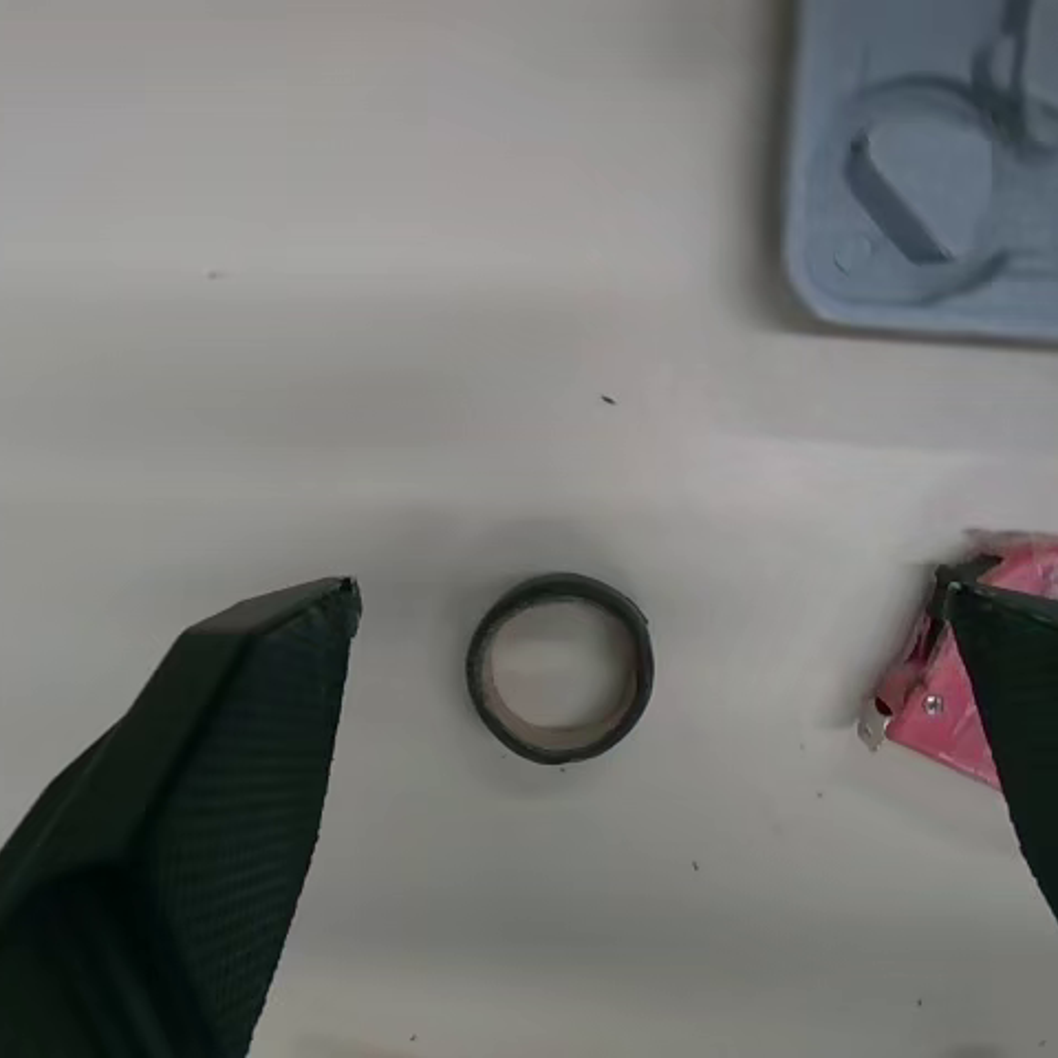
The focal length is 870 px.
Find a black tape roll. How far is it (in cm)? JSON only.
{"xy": [541, 743], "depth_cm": 18.4}
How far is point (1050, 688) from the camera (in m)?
0.080
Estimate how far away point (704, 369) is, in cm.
17.7
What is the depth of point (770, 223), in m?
0.170
